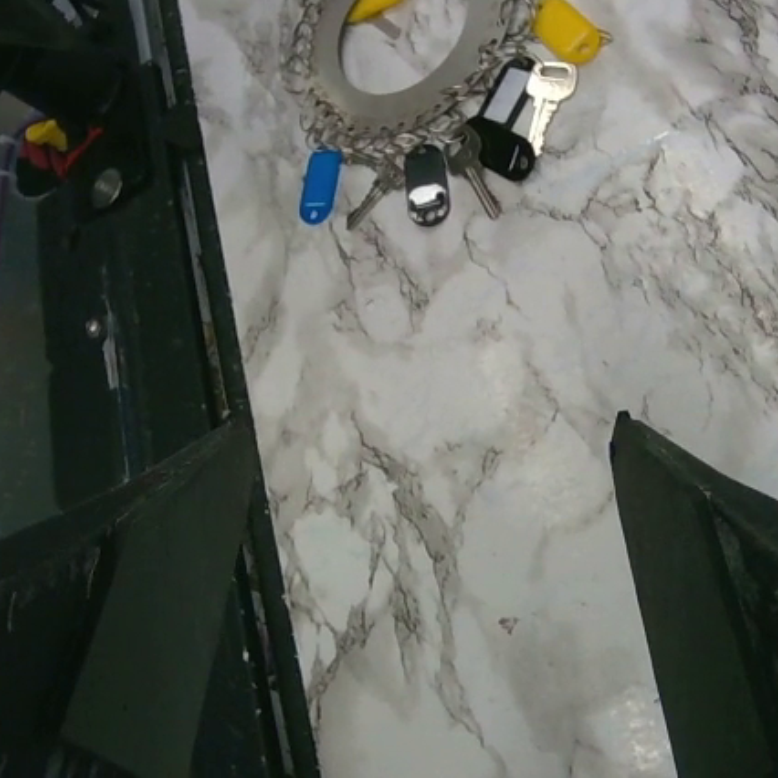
(1) Is the statement 'the stray blue key @ 322,174 is to the right of the gripper, as the camera sees it' false or true?
Solution: False.
(2) Sweeping your eyes left to right across the picture, which one do you see second, the stray blue key @ 322,174 or the yellow key @ 561,28?
Solution: The yellow key.
(3) If a gradient fades the image to black at its bottom edge, which of the stray blue key @ 322,174 or the yellow key @ 561,28 would be dimmed more?
Solution: The stray blue key.
